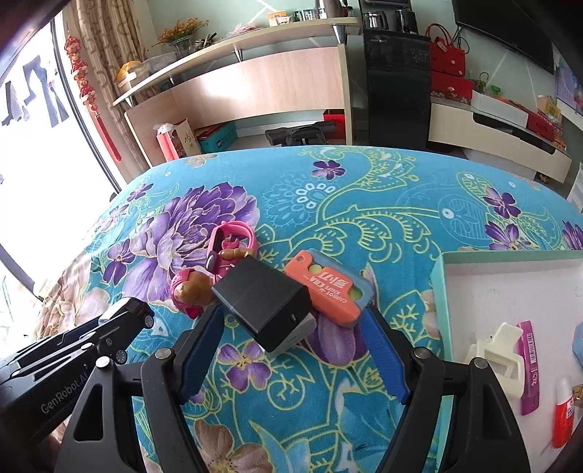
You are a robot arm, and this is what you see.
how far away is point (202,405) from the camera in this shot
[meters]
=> 0.125 m
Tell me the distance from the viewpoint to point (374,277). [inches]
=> 6.9 in
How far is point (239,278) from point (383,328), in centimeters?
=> 9.0 cm
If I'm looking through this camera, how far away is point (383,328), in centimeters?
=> 8.8 cm
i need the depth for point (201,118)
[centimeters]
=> 130.9 cm
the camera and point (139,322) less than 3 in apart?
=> No
